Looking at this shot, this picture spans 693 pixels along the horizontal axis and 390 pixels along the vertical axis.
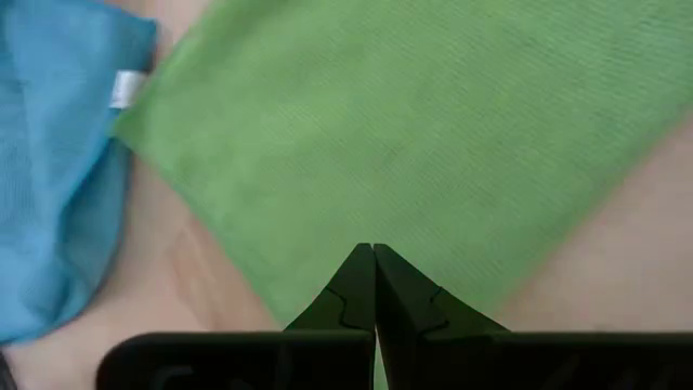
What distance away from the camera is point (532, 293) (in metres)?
0.121

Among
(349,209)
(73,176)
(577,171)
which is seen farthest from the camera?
(73,176)

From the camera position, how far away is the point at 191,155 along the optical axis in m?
0.188

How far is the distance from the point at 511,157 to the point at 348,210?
64 mm

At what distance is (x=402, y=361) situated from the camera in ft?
0.238

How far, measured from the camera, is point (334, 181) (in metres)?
0.149

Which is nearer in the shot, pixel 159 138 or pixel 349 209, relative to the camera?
pixel 349 209

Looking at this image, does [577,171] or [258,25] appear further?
[258,25]

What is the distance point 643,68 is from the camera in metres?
0.113

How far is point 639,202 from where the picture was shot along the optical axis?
111mm

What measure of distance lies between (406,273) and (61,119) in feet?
0.695

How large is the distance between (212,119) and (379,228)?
109 mm

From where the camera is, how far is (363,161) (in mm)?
145

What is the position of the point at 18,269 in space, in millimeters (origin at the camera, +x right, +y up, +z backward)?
(-207, -46, -220)

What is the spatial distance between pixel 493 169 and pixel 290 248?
9.0 centimetres

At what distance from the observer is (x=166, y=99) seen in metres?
0.195

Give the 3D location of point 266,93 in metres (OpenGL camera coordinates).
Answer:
(-0.039, 0.051, -0.172)
